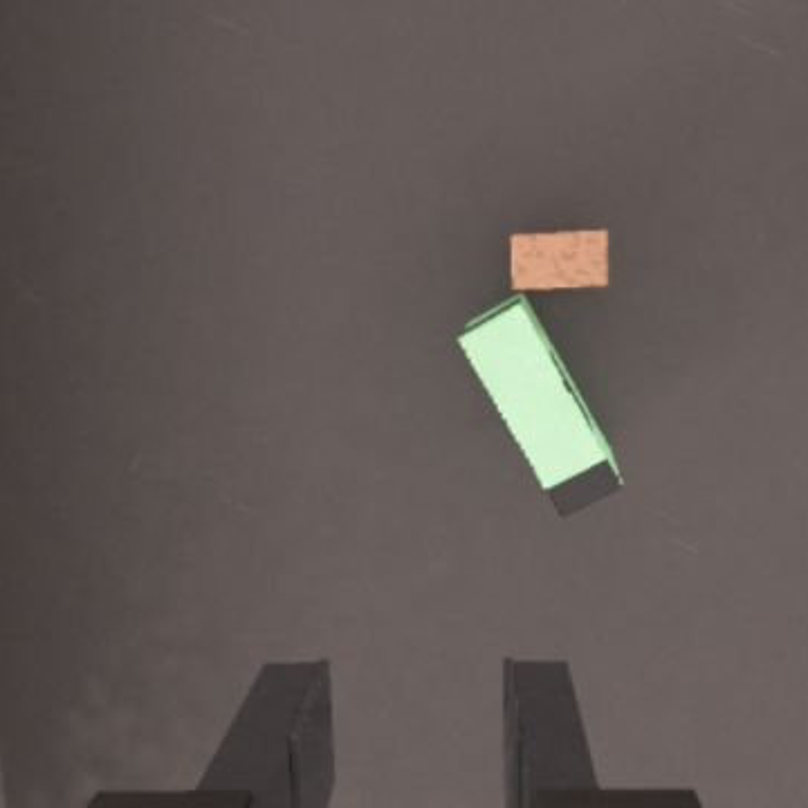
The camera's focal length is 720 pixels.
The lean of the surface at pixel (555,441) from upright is 90 degrees.
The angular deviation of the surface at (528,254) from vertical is 90 degrees.
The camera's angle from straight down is 17 degrees.
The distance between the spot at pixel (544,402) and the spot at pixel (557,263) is 5 cm.
